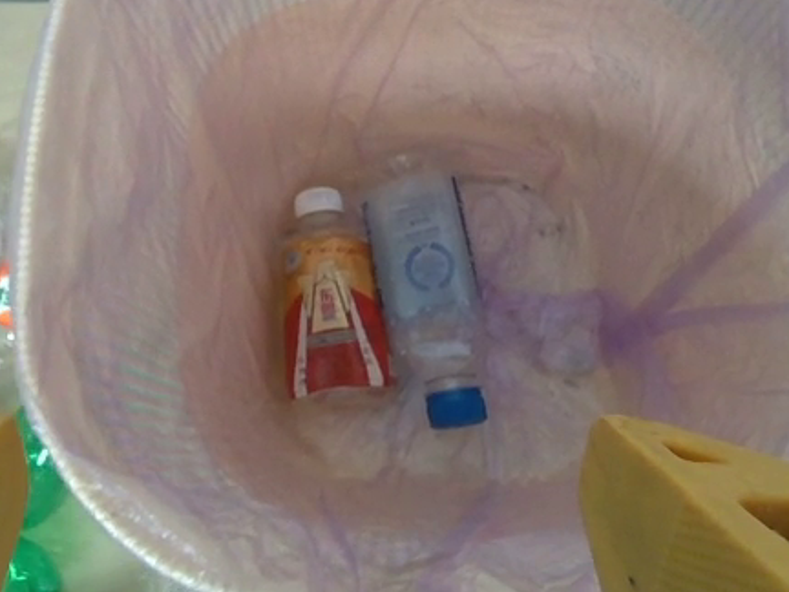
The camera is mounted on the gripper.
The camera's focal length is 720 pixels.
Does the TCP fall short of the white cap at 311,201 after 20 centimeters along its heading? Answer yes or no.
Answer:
Yes
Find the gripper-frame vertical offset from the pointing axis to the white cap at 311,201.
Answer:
Down 13.7 centimeters
